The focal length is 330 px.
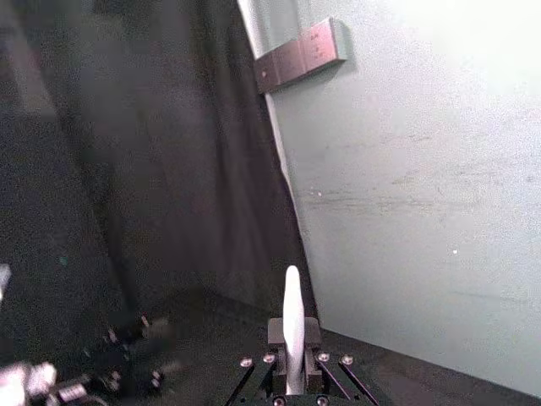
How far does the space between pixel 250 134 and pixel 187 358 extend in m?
0.580

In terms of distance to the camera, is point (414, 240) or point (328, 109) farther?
point (328, 109)

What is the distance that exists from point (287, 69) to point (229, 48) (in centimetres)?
19.2

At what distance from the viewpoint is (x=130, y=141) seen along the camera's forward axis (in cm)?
80.8

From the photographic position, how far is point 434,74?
0.618 m

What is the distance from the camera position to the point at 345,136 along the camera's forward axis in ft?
2.595

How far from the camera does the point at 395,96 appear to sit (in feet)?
2.234

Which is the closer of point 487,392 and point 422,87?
point 487,392

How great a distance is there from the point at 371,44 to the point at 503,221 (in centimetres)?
43.0

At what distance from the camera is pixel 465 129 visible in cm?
60.5

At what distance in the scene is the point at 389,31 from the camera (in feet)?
2.152

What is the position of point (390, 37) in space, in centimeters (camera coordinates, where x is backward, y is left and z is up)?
(-65.8, -23.9, 33.1)

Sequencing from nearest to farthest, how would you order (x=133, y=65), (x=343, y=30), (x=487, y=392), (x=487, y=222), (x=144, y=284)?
(x=487, y=392) < (x=487, y=222) < (x=343, y=30) < (x=133, y=65) < (x=144, y=284)

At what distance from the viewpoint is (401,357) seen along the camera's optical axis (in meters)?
0.452

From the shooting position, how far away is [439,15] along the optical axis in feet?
1.925

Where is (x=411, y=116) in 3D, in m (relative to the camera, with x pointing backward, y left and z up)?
(-0.668, -0.285, 0.177)

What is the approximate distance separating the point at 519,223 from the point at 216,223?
2.225 ft
